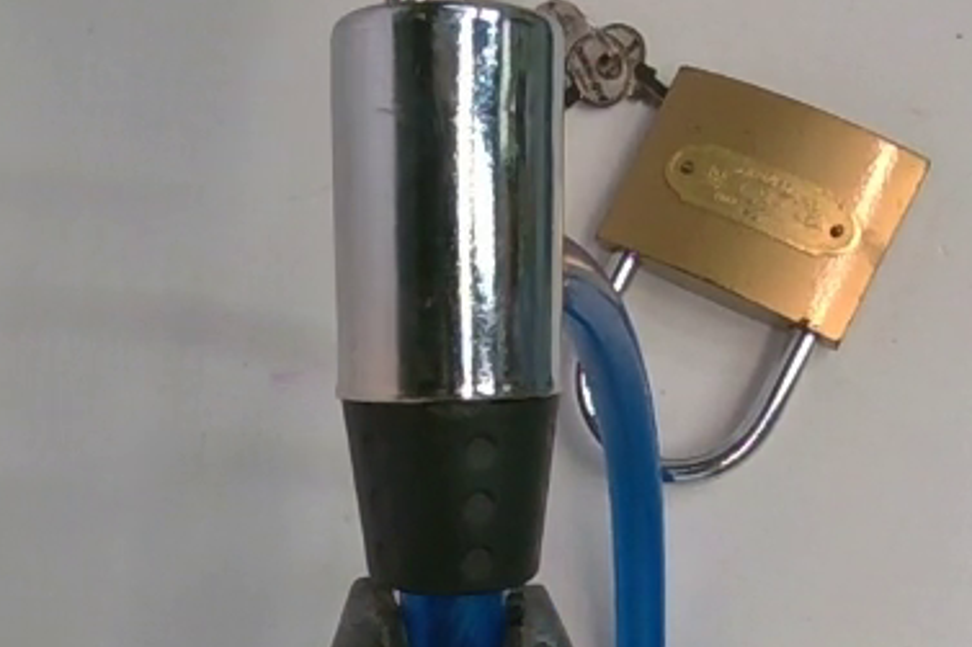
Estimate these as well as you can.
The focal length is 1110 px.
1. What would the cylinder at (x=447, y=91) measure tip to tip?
Around 37 millimetres.
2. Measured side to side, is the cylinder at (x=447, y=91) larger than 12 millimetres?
Yes.
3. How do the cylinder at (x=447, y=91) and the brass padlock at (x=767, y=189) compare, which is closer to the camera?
The cylinder.
